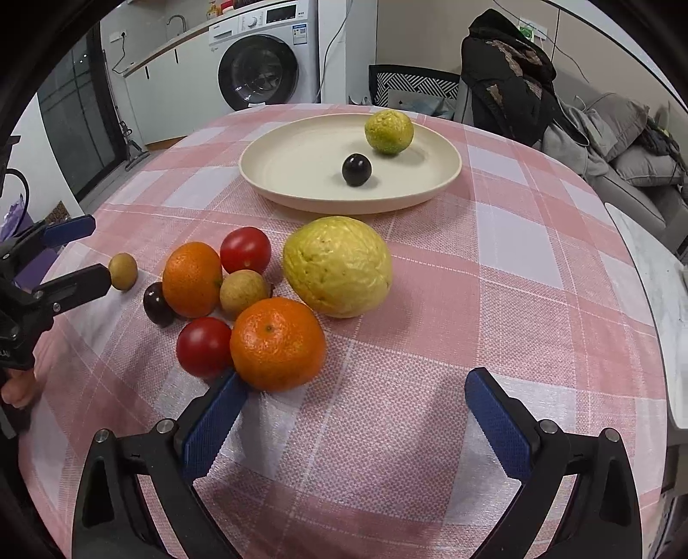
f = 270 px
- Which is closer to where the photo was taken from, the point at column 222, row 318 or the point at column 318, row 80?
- the point at column 222, row 318
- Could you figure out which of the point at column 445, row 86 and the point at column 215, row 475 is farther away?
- the point at column 445, row 86
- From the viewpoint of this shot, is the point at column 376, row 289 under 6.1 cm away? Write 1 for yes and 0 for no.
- 0
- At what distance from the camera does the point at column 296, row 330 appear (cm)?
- approx. 9.2 cm
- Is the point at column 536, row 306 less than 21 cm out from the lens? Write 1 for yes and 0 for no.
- 1
